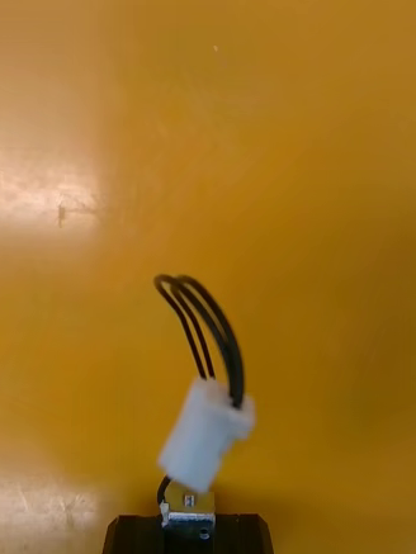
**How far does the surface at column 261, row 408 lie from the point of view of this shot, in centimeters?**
It's 10.0 cm away.

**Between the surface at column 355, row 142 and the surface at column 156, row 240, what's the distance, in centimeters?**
About 4.0 cm apart.

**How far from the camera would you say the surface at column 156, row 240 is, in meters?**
Around 0.094 m.

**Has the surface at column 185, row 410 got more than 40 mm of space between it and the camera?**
yes

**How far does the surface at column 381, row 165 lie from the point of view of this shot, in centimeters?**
I'd estimate 9.2 cm.

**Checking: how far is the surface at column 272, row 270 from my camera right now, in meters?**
Looks like 0.095 m.

